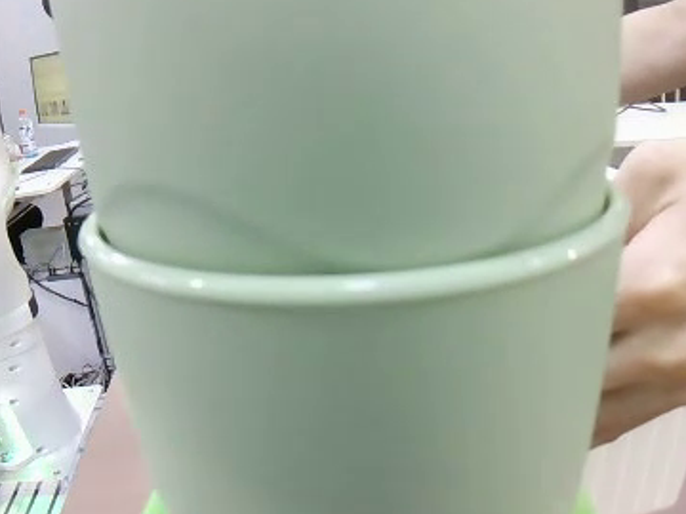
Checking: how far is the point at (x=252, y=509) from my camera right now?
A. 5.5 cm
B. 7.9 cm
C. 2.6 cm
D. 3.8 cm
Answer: B. 7.9 cm
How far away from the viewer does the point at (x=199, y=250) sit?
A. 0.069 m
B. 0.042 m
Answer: A. 0.069 m
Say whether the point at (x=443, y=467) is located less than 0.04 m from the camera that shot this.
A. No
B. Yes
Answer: A. No
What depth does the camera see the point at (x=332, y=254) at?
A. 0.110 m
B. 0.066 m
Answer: B. 0.066 m
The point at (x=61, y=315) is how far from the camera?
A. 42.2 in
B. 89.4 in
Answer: B. 89.4 in
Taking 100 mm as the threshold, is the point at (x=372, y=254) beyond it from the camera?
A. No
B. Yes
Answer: A. No
